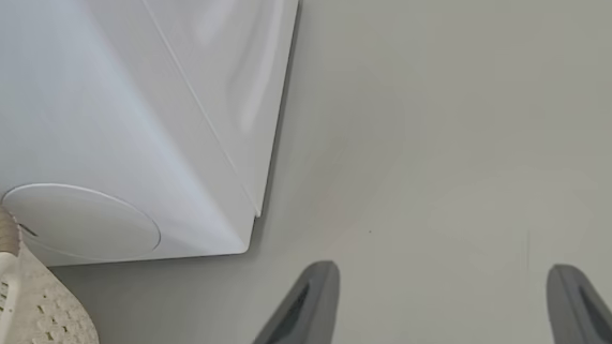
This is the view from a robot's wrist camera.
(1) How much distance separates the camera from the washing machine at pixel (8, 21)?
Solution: 275 millimeters
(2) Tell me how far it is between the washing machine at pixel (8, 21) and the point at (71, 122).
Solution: 67 millimeters
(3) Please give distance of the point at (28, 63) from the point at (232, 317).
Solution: 222 millimeters
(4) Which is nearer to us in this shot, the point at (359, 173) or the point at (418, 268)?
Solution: The point at (418, 268)
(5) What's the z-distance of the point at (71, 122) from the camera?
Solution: 327 millimeters
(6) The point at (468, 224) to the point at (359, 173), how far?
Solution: 112 millimeters
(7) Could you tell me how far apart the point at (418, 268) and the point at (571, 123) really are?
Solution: 196 millimeters
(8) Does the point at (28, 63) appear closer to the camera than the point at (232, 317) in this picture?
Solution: Yes
